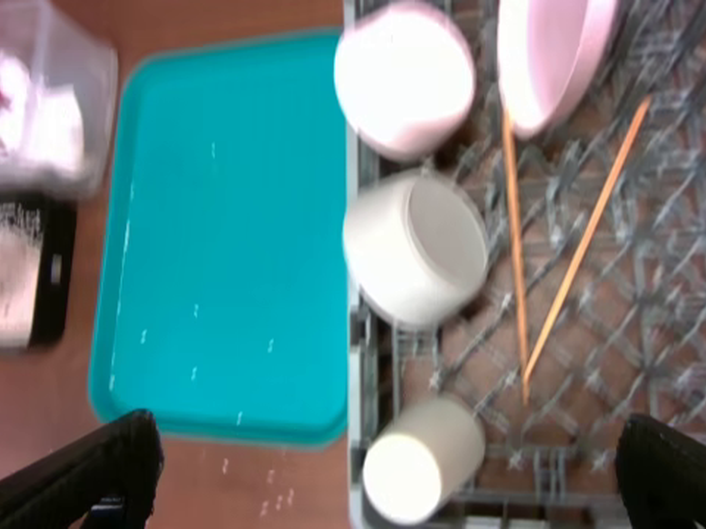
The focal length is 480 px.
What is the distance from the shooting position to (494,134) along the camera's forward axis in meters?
0.425

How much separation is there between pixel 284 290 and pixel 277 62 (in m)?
0.251

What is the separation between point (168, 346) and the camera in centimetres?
51.8

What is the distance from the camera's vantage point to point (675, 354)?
351 millimetres

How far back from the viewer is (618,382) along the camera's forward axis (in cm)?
36.3

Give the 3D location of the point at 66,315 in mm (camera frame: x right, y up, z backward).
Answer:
(-329, -59, -573)

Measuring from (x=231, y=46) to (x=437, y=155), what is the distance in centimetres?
28.9

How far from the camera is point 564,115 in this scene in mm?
317

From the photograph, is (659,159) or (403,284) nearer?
(403,284)

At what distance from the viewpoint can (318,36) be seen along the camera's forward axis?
0.502 meters

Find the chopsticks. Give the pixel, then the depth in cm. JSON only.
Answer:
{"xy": [515, 235], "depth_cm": 39.9}

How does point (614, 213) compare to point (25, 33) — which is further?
point (25, 33)

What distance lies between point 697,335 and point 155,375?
50.6 cm

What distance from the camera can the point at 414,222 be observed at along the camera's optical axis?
0.319 meters

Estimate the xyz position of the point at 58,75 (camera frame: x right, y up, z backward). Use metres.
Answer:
(-0.308, 0.198, -0.519)

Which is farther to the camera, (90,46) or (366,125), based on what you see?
(90,46)

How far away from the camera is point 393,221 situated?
0.318m

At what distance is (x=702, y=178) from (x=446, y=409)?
0.909ft

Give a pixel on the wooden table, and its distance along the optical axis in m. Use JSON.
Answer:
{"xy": [290, 470], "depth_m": 0.455}
